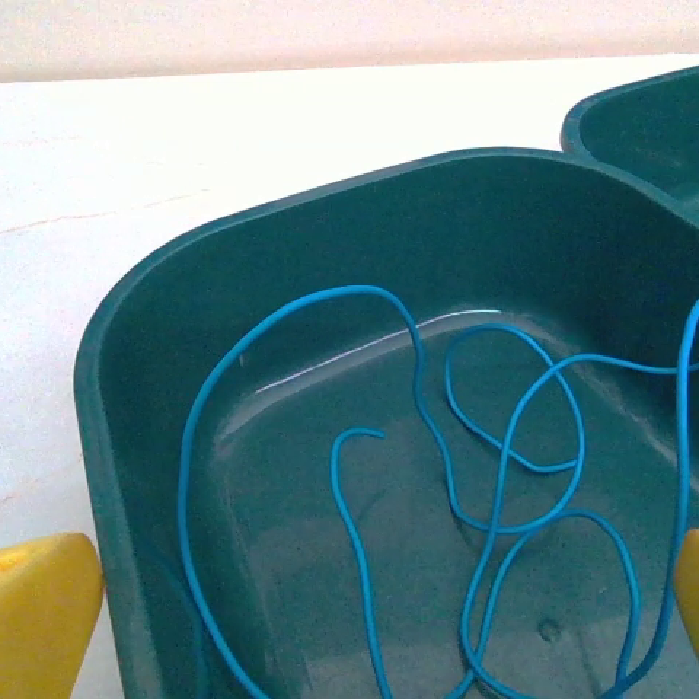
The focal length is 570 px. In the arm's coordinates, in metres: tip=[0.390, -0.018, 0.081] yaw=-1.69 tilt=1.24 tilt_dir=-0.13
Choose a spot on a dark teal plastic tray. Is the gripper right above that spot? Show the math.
Dark teal plastic tray: pixel (548, 243)
Going straight down, the gripper lands at: (382, 677)
Gap right in the picture ≈ 0.053 m
Gap up in the picture ≈ 0.110 m
Picture right, in the arm's axes = (cos(yaw), sin(yaw)) = (cos(-1.69), sin(-1.69)) = (-0.119, -0.993)
Picture up, in the arm's axes = (-sin(yaw), cos(yaw)) = (0.993, -0.119)
Move = gap right × picture right + gap up × picture up = 0.053 × (-0.119, -0.993) + 0.110 × (0.993, -0.119) = (0.103, -0.066) m
New position = tip + move = (0.390, -0.018) + (0.103, -0.066) = (0.493, -0.084) m
Distance to move = √(0.103² + (-0.066)²) = 0.122 m
Lined up (within 0.02 m)? 0.122 ≥ 0.02, so no
